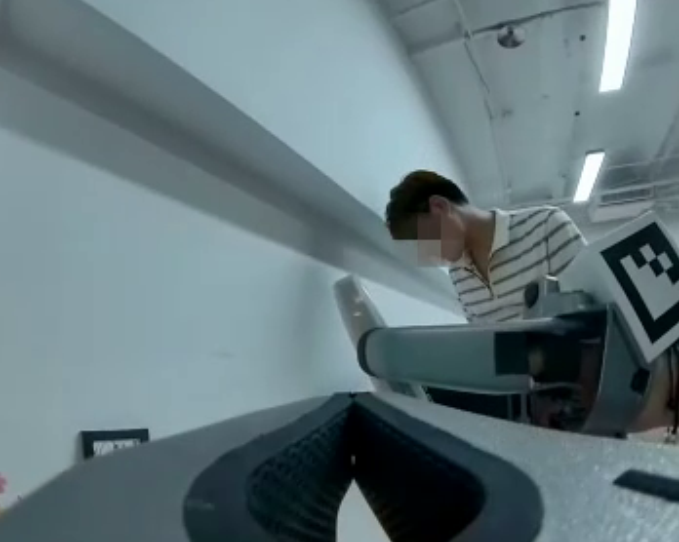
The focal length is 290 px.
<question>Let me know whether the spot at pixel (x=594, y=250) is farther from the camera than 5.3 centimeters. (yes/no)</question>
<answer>yes</answer>
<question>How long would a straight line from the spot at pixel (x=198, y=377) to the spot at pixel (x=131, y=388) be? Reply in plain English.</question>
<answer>Going straight from the spot at pixel (x=198, y=377) to the spot at pixel (x=131, y=388) covers 13 centimeters.</answer>
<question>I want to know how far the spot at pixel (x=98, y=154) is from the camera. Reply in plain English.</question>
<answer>The spot at pixel (x=98, y=154) is at a depth of 41 centimeters.</answer>
